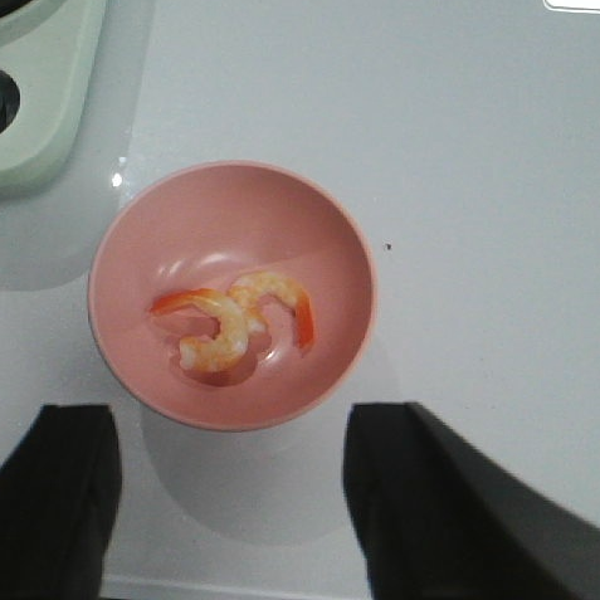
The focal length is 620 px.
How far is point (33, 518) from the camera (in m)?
0.082
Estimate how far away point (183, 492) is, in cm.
31.4
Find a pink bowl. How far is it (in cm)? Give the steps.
Position in the image: (340, 247)
Edges: (133, 394), (329, 199)
Span in pixels = √((329 − 133)² + (394 − 199)²) = 276 px
Actual span ≈ 13.5 cm
Depth = focal length × actual span ÷ span in pixels = 620 × 13.5 ÷ 276 = 30.3 cm
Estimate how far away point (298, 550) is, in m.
0.301
